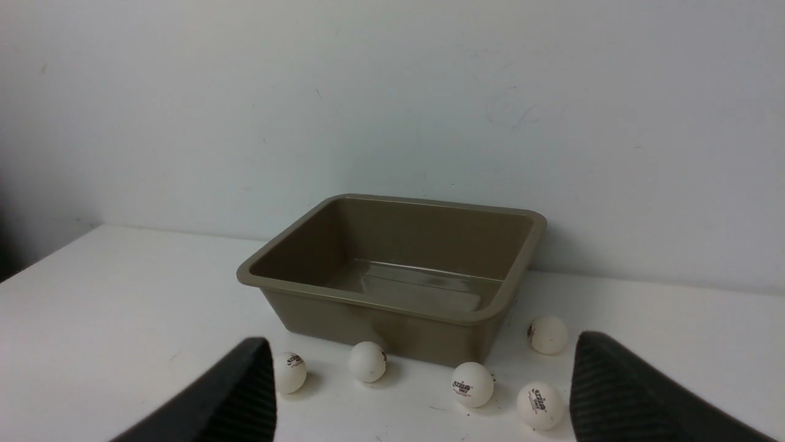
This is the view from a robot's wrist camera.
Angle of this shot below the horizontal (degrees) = 27
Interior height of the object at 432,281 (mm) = 91
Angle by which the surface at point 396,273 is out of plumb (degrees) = 88
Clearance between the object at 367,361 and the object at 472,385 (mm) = 76
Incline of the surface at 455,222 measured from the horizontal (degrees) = 83
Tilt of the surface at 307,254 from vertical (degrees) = 14
